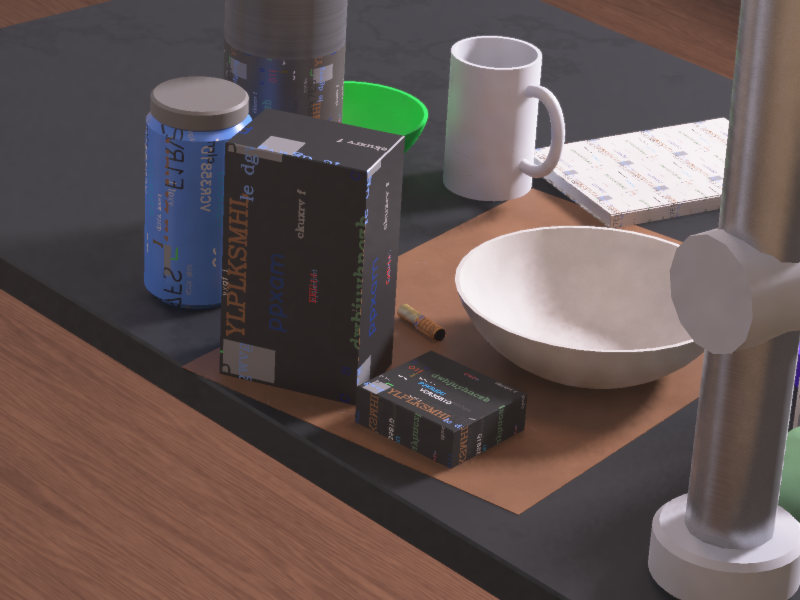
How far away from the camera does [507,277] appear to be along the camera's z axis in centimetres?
190.8

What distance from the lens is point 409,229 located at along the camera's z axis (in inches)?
80.51

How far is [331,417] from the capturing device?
1778mm

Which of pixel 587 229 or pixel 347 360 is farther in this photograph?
pixel 587 229

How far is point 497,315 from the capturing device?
1884 millimetres

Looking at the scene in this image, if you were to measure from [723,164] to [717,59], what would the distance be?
2691 mm

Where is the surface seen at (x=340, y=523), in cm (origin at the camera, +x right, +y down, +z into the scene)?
(-7.3, 27.6, 333.5)

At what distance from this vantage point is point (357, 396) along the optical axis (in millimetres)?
1763

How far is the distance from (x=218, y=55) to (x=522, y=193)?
36.7 cm

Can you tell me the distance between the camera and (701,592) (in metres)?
1.59

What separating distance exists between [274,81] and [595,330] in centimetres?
28.9

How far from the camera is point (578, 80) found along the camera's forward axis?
7.652 ft

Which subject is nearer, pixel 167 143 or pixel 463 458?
pixel 463 458

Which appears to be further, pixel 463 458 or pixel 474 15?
pixel 474 15

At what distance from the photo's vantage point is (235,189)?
1.76 meters

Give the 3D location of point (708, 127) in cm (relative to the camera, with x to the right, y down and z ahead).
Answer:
(25.3, -14.2, 222.1)

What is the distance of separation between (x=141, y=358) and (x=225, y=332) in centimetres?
8.8
